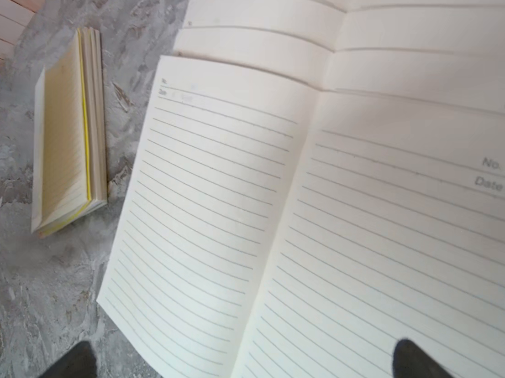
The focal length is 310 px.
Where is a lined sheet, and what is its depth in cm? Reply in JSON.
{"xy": [225, 117], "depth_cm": 22.1}
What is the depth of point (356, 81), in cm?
18.4
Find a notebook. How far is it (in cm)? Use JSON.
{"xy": [70, 128], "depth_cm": 36.1}
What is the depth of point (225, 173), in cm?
21.7
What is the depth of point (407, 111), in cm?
16.5
